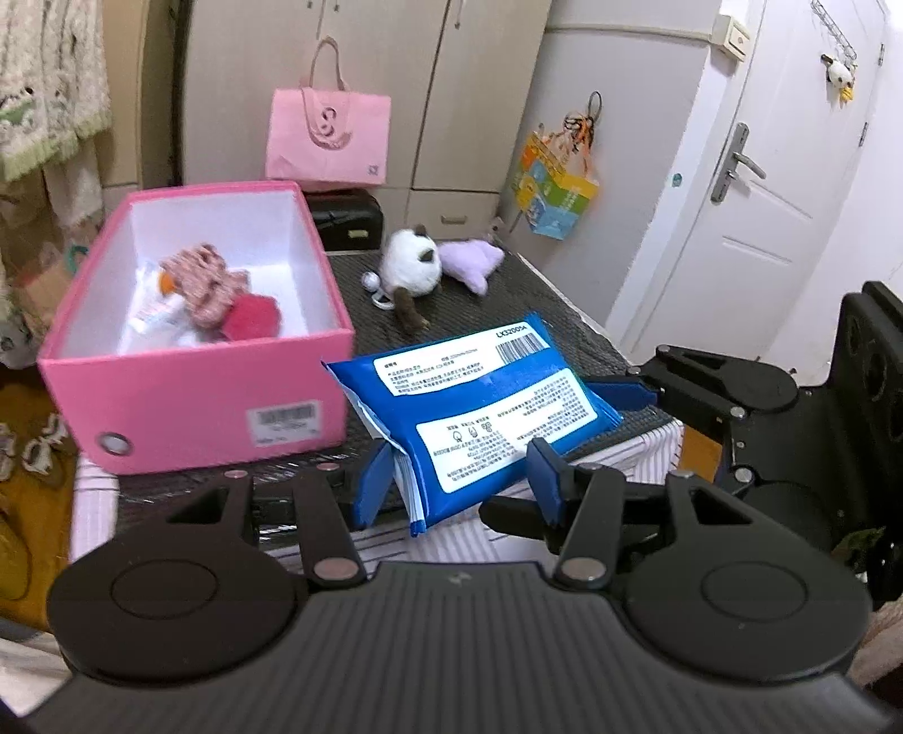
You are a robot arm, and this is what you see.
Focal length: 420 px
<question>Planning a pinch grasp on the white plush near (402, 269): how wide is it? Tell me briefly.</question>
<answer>From the image, the width of the white plush near (402, 269) is estimated at 6.6 centimeters.</answer>
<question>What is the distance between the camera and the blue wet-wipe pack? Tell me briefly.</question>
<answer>The camera is separated from the blue wet-wipe pack by 17.7 centimeters.</answer>
